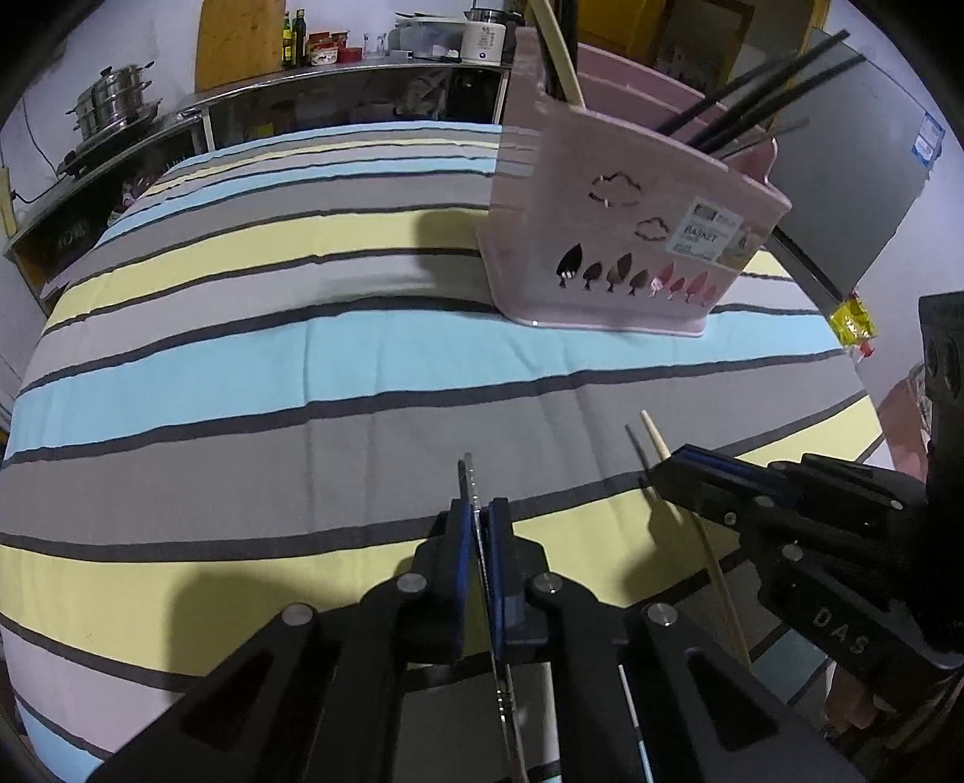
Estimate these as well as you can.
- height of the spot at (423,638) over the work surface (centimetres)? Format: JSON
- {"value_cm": 4.4}
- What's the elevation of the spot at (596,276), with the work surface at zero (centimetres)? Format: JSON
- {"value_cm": 2.8}
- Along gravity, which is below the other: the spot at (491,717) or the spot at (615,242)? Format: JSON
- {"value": "spot at (491,717)"}
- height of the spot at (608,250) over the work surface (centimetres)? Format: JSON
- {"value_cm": 4.5}
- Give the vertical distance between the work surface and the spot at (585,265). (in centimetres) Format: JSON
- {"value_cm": 3.4}
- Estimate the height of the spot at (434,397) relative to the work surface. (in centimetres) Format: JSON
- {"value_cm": 0.0}
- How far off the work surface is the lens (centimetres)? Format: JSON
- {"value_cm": 12.8}
